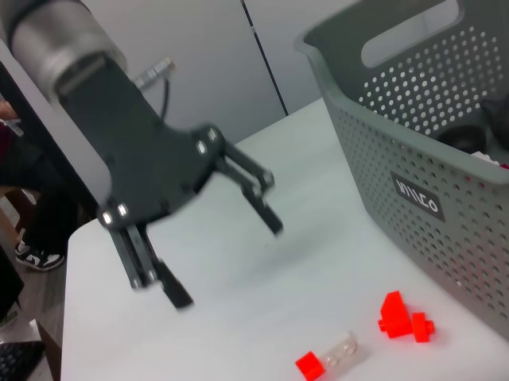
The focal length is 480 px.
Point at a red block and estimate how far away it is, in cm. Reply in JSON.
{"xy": [394, 321], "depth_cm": 36.6}
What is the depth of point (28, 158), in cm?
204.9
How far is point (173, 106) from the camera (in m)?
0.859
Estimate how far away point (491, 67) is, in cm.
50.8
